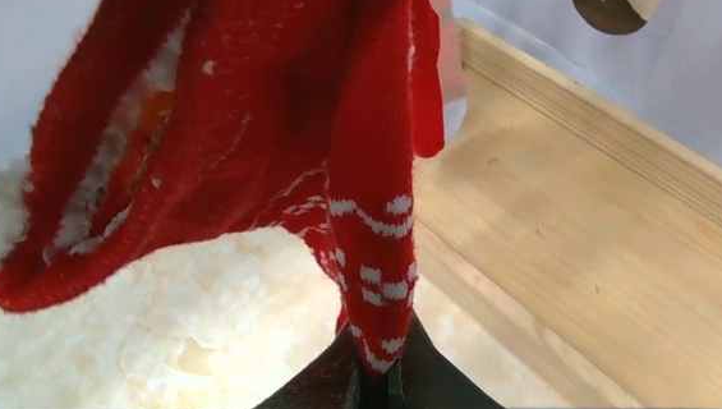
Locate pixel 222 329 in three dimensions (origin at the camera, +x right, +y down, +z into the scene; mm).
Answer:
(-119, 109, 484)

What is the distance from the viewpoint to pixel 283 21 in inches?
2.52

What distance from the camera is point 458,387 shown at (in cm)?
8.5

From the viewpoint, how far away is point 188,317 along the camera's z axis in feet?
1.62

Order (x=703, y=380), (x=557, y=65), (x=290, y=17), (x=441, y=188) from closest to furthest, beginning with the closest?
(x=290, y=17)
(x=703, y=380)
(x=441, y=188)
(x=557, y=65)

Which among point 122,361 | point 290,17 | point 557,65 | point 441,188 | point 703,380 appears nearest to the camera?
point 290,17

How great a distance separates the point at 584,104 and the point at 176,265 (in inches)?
16.44

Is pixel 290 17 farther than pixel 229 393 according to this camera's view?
No

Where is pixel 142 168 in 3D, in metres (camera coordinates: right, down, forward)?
(-0.029, -0.005, 0.077)

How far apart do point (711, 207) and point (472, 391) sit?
0.49 meters

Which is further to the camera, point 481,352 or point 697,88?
point 697,88

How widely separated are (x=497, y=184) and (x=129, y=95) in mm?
487

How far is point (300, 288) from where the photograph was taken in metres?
0.50

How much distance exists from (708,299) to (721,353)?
0.155 feet

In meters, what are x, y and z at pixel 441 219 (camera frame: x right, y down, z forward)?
(0.076, 0.014, 0.515)

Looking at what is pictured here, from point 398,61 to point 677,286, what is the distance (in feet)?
1.55

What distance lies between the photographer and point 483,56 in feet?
1.97

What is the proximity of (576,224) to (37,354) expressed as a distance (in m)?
0.49

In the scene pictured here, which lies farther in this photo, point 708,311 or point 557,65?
point 557,65

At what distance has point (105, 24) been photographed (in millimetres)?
65

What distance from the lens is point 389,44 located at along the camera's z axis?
66mm

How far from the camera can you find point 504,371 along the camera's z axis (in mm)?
431

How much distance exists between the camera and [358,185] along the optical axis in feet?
0.24
